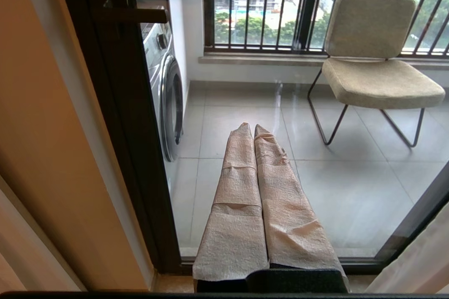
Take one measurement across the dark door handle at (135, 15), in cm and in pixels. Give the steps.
Actual size ≈ 11.8 cm
Endpoints: (91, 14), (167, 16)
Size in the image = √((167 − 91)² + (16 − 14)²) = 76 px
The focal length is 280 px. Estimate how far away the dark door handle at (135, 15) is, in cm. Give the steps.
Depth = focal length × actual size ÷ size in the image = 280 × 11.8 ÷ 76 = 43.5 cm
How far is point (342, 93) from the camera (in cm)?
147.9
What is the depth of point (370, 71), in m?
1.593
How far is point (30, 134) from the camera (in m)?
0.516
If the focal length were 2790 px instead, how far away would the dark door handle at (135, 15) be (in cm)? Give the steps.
Depth = focal length × actual size ÷ size in the image = 2790 × 11.8 ÷ 76 = 433.2 cm
